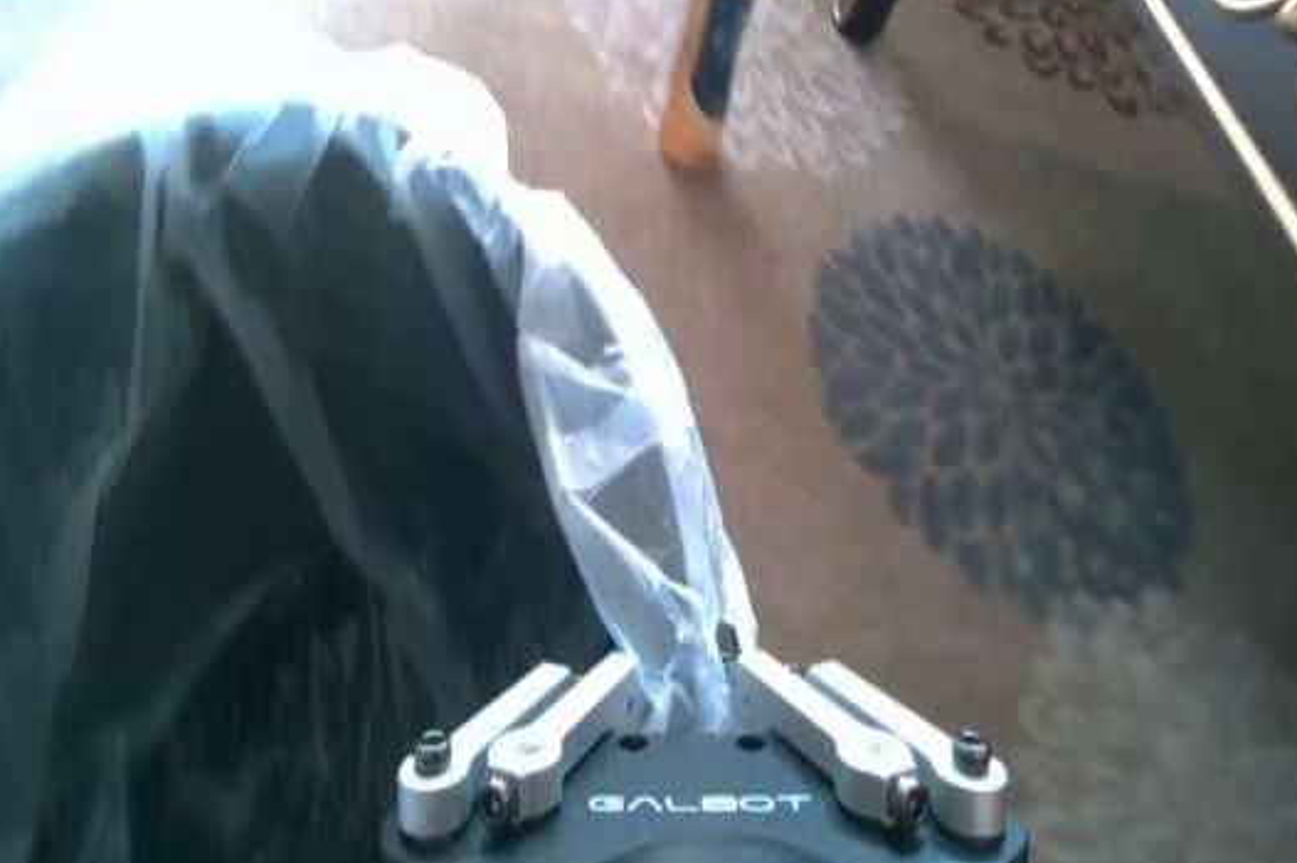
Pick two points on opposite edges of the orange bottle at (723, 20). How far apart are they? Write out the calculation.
Physical span ≈ 5.5 cm
Edges: (686, 11), (746, 26)
Span in the image = √((746 − 686)² + (26 − 11)²) = 62 px
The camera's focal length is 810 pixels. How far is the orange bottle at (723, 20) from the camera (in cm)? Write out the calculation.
Distance from the camera = focal length × physical span / span in the image = 810 × 5.5 / 62 = 71.9 cm
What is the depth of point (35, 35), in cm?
72.2
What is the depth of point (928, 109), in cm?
98.3
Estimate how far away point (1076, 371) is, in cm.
77.3
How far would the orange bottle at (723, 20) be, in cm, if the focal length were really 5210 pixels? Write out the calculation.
Distance from the camera = focal length × physical span / span in the image = 5210 × 5.5 / 62 = 462.2 cm
